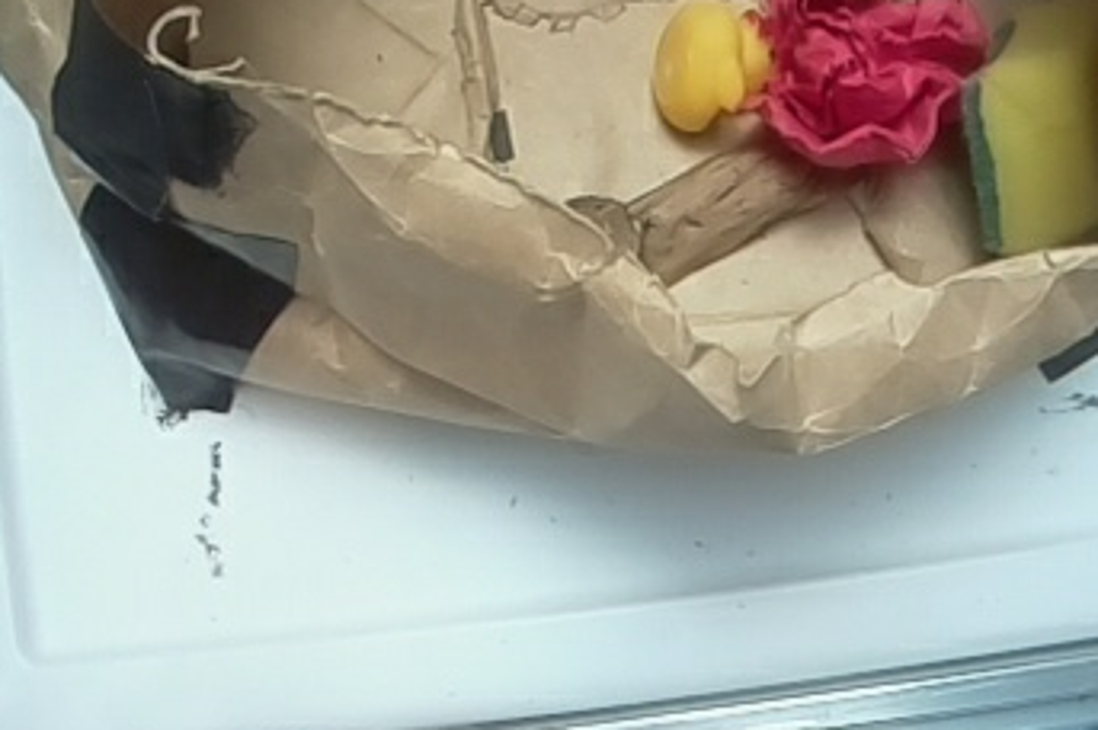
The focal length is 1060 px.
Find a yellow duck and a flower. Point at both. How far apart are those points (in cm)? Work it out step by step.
Yellow duck: pixel (709, 62), depth ≈ 27.1 cm
Flower: pixel (872, 46), depth ≈ 25.6 cm
Offset across the image ≈ 3.9 cm
Depth offset = 27.1 − 25.6 = 1.5 cm
Total distance = √(offset across the image² + depth offset²) = √(3.9² + 1.5²) = 4.2 cm
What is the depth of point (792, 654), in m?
0.279
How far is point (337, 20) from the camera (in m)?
0.290
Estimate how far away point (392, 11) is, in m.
0.290
